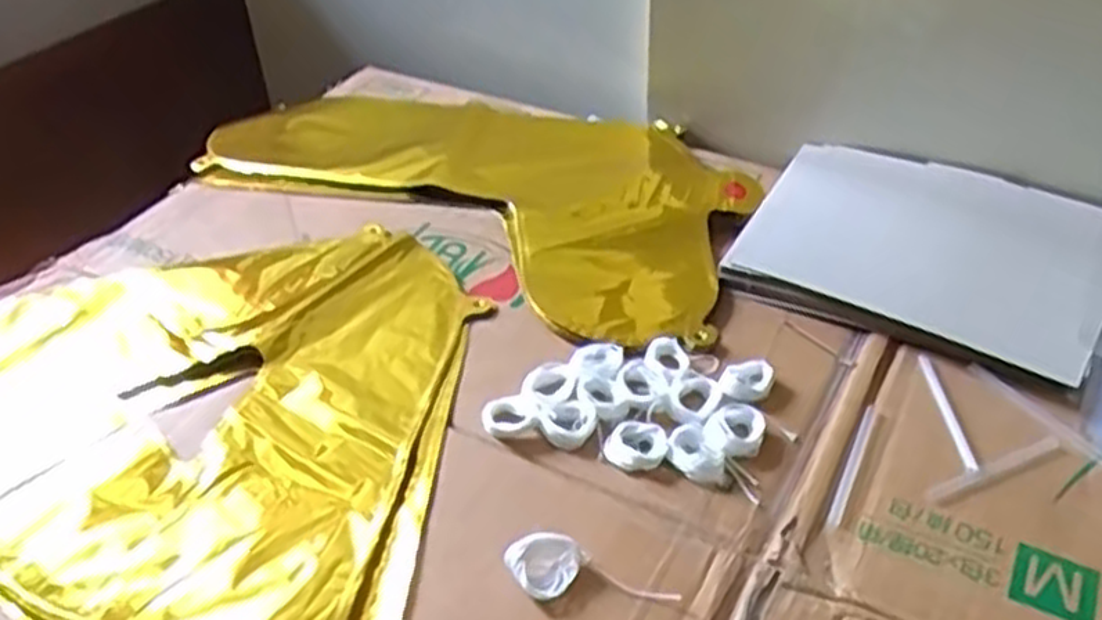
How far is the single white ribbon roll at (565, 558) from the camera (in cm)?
41.4
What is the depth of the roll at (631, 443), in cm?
47.3
